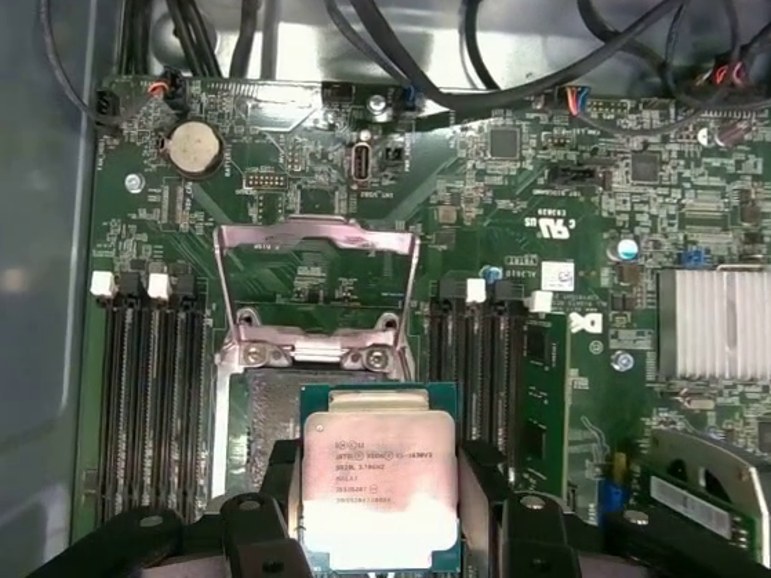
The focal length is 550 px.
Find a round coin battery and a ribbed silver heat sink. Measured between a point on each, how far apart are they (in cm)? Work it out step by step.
Round coin battery: at (196, 151), depth ~ 21.1 cm
Ribbed silver heat sink: at (723, 322), depth ~ 20.6 cm
Offset across the image ~ 21.2 cm
Depth offset = 21.1 - 20.6 = 0.5 cm
Straight-line distance = sqrt(offset across the image**2 + depth offset**2) = sqrt(21.2**2 + 0.5**2) = 21.2 cm
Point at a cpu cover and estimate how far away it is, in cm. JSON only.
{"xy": [339, 233], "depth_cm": 21.3}
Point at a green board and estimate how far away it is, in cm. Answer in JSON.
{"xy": [530, 192], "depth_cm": 21.9}
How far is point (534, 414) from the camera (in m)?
0.196
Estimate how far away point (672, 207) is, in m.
0.220
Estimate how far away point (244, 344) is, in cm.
20.6
